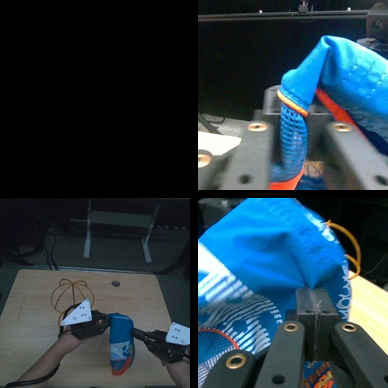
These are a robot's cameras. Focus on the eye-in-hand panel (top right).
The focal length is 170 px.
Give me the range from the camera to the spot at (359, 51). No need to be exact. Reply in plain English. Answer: Around 3 inches.
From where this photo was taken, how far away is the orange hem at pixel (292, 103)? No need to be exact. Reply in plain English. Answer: Approximately 3 inches.
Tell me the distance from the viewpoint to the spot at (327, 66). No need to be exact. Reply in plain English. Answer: Its depth is about 3 inches.
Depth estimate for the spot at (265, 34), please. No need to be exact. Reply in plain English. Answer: About 45 inches from the camera.
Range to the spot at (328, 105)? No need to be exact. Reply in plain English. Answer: Looks like 3 inches.
